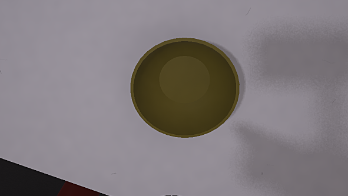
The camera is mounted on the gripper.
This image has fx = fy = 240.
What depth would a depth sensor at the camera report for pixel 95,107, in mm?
From the viewpoint of this photo, pixel 95,107 is 287 mm away.
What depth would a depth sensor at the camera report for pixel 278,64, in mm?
From the viewpoint of this photo, pixel 278,64 is 255 mm away.
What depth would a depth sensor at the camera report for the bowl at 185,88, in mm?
From the viewpoint of this photo, the bowl at 185,88 is 267 mm away.
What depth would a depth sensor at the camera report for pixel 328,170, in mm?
From the viewpoint of this photo, pixel 328,170 is 311 mm away.
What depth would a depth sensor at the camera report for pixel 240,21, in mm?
From the viewpoint of this photo, pixel 240,21 is 239 mm away.
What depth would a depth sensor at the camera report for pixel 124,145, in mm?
From the viewpoint of this photo, pixel 124,145 is 309 mm away.
